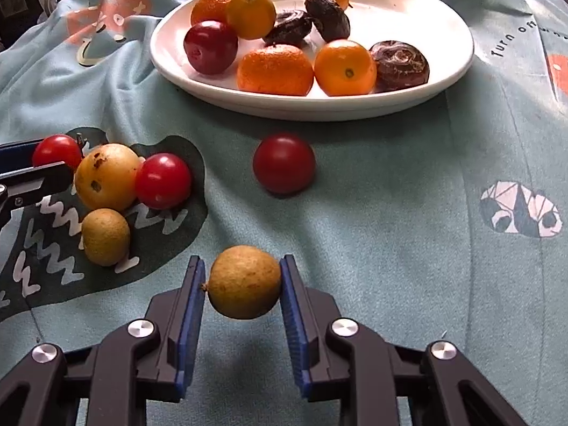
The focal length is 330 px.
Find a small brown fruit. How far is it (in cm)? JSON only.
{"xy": [243, 283], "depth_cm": 10.4}
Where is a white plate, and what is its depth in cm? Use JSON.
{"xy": [438, 89], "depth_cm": 15.3}
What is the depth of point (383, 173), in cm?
15.9
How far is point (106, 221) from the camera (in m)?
0.15
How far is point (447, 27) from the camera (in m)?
0.21
